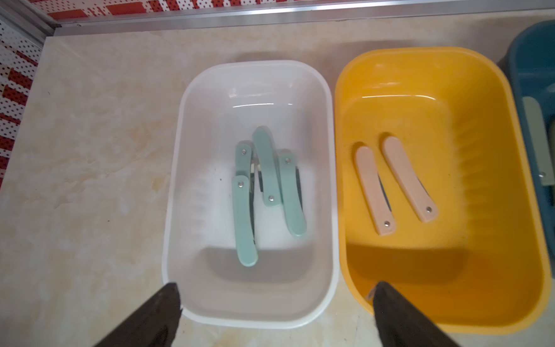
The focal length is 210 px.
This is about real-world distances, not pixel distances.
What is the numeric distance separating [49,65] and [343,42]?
468 millimetres

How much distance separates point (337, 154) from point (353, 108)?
103mm

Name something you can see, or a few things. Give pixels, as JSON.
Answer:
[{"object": "blue box", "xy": [544, 64]}]

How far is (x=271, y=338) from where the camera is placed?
233 millimetres

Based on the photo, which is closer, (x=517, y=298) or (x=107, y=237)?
(x=517, y=298)

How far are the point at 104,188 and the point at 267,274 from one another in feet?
0.81

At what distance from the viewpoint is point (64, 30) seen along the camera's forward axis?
370 mm

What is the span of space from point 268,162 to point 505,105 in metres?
0.24

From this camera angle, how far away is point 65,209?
28.3 centimetres

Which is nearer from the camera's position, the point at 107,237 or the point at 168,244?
the point at 168,244

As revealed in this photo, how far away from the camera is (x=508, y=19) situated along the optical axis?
29.2 cm

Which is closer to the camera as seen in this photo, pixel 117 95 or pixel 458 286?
pixel 458 286

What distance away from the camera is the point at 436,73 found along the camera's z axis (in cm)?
24.1

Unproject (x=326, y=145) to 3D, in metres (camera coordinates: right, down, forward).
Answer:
(0.049, -0.027, 0.214)

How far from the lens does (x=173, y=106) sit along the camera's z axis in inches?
11.94

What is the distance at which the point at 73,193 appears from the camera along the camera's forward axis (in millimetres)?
287

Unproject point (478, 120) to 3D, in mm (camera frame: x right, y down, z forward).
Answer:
(217, -54, 232)

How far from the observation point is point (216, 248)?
254 millimetres
